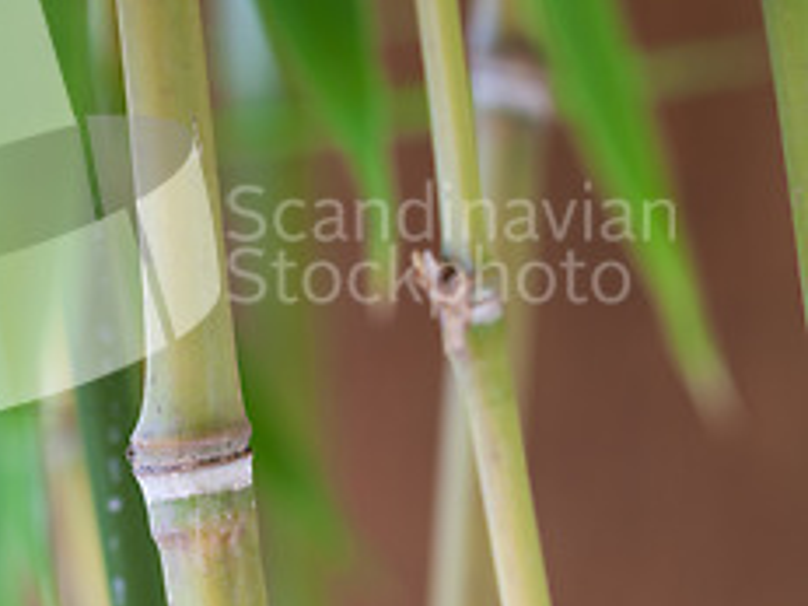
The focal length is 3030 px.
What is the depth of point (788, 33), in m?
0.48
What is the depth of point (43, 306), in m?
0.49
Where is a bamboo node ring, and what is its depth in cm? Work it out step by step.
Pixel: (194, 467)
Opposite edges: (134, 471), (253, 460)
Apparent span = sqrt((253 - 134)**2 + (471 - 460)**2) = 120 px
Actual span ~ 1.9 cm
Depth = focal length * actual span / apparent span = 3030 * 1.9 / 120 = 48.0 cm
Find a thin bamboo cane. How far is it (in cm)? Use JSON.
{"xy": [487, 313], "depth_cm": 49.0}
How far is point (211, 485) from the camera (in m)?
0.47
